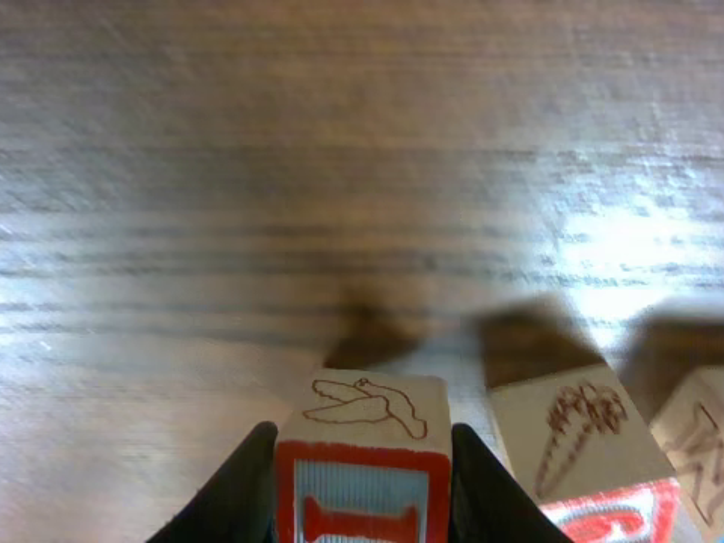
Relative to the camera, pixel <154, 27> sits at a depth of 71 mm.
As the crow flies, pixel <573, 355> to pixel <558, 134> is 56 mm.
In camera coordinates, pixel <573, 355> has a depth of 116 mm.
Measured from the camera, pixel <501, 279> is 101 mm away.
